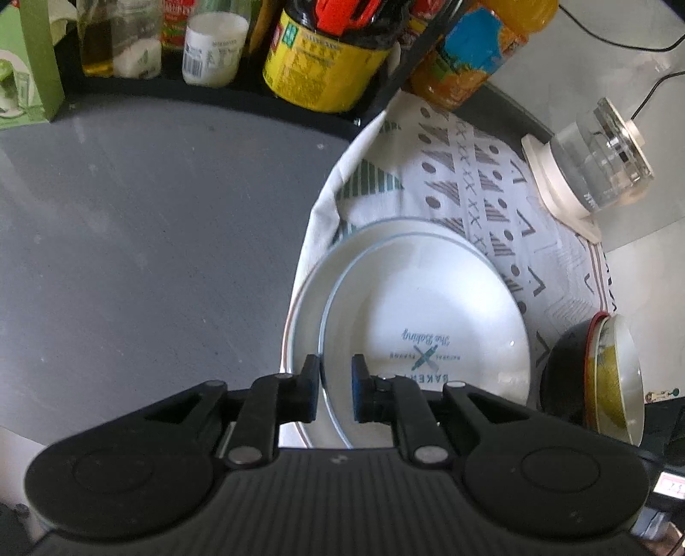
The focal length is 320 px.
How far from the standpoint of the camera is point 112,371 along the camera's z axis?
16.8 cm

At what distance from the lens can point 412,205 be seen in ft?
0.950

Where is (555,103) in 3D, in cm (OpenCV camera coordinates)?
(37.9, -32.3, 39.4)

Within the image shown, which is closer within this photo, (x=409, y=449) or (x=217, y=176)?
(x=409, y=449)

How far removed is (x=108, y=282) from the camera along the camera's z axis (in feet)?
0.594

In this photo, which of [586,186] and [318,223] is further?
[586,186]

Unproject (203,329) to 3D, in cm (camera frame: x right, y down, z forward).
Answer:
(-9.2, 2.8, 20.0)

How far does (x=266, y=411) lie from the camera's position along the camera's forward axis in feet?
0.256

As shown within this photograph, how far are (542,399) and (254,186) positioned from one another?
14.24 inches

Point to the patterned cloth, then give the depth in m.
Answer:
[483,180], 0.360 m

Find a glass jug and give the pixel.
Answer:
[607,158]

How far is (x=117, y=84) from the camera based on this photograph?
0.646ft

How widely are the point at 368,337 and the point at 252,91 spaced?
23.9 centimetres

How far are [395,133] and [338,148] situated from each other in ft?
0.252

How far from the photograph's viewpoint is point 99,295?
0.176 metres

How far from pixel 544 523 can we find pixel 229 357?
0.200 meters

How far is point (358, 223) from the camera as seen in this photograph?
25.9 cm

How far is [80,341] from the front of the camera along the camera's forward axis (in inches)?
6.41

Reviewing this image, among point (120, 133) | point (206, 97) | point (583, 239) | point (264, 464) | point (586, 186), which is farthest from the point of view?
point (583, 239)
